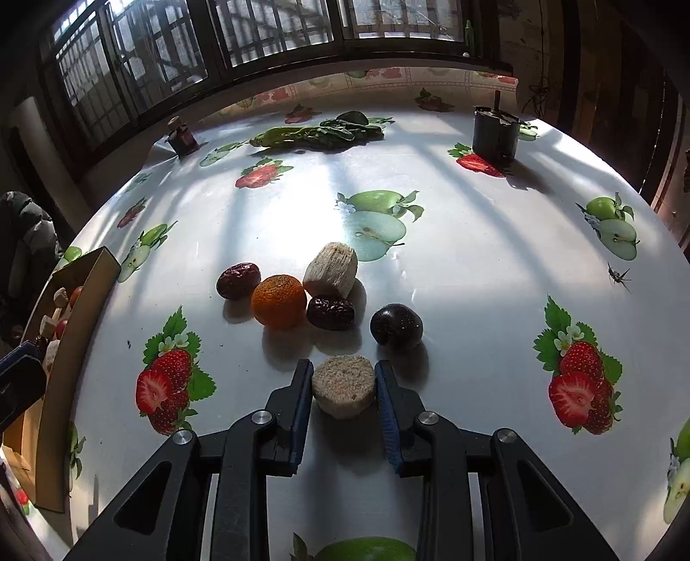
Operator: Could you check which is nearer to the camera, the spot at (280, 304) or the tabletop located at (475, 268)? Tell me briefly.
Robot: The spot at (280, 304), it seems.
Operator: Find which of the dark plum located at (397, 327) and the larger pale chunk located at (331, 270) lies farther from the camera. Answer in a sentence.
Robot: The larger pale chunk is further away.
Operator: Out of the spot at (398, 468) and the spot at (299, 318), which is closer in? Answer in a sentence.
Robot: It's the spot at (398, 468).
Operator: Depth check: which is nearer the camera, the spot at (352, 288) or the spot at (484, 417)? Answer in a sentence.
Robot: I'd say the spot at (484, 417).
Operator: what is distance of the spot at (437, 159) to the camera
(in cm) Round it. Answer in a sentence.
Robot: The spot at (437, 159) sits about 26 cm away.
